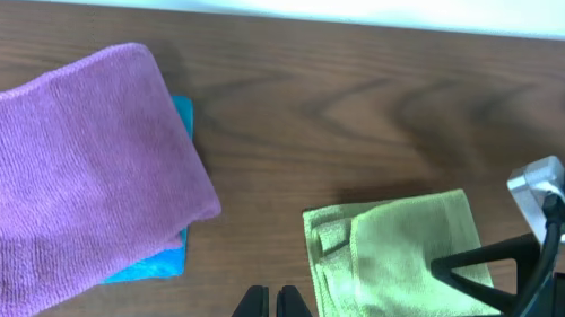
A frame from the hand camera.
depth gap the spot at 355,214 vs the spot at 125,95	11.4 centimetres
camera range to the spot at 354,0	41.2 centimetres
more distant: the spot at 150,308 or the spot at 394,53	the spot at 394,53
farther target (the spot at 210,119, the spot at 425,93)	the spot at 425,93
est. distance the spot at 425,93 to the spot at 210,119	23.7 centimetres
